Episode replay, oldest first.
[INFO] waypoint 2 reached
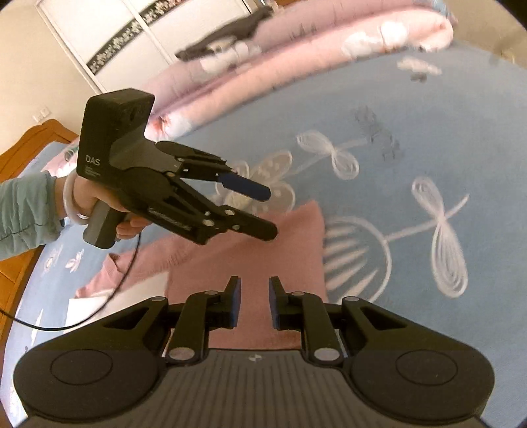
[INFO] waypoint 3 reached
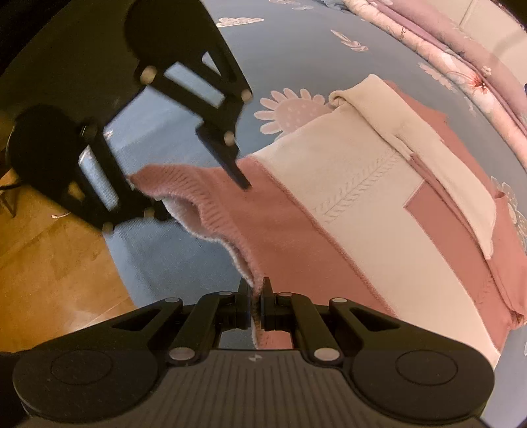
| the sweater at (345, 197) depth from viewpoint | 9.7 inches |
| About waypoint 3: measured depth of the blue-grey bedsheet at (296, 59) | 14.6 inches |
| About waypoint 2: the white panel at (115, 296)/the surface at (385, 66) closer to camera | the white panel at (115, 296) |
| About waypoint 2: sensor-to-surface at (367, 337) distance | 2.3 inches |
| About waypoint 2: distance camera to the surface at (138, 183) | 6.9 inches |
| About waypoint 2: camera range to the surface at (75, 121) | 60.3 inches |
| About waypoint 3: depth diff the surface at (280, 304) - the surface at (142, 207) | -1.0 inches |
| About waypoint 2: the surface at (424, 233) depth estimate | 6.9 inches |
